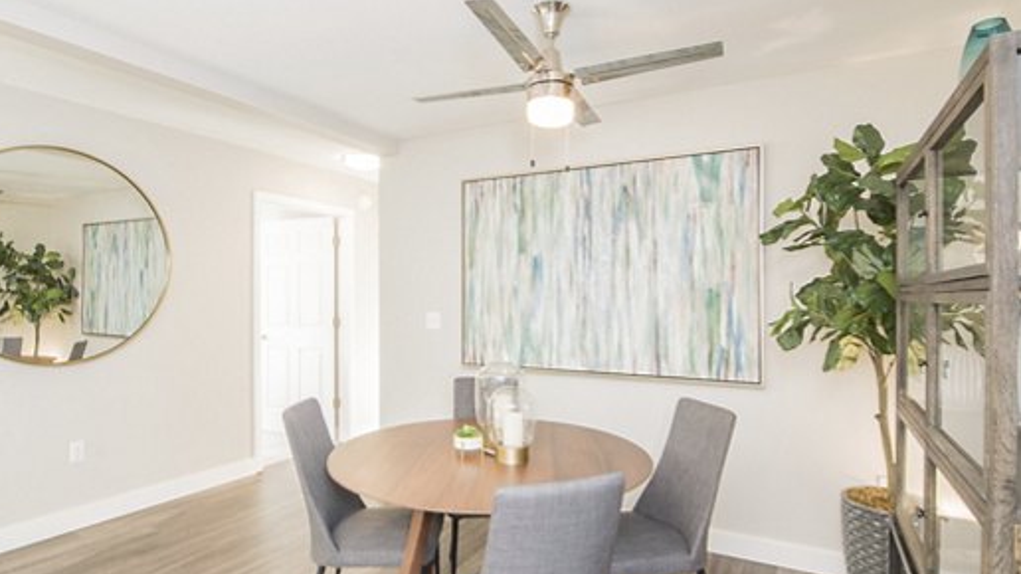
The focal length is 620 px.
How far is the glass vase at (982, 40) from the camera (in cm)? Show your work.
Edge pixels: (958, 72), (1010, 23)
True span ≈ 19.2 cm
Span in the image = √((1010 - 958)² + (72 - 23)²) = 71 px
Distance = focal length × true span / span in the image = 620 × 19.2 / 71 = 167.7 cm
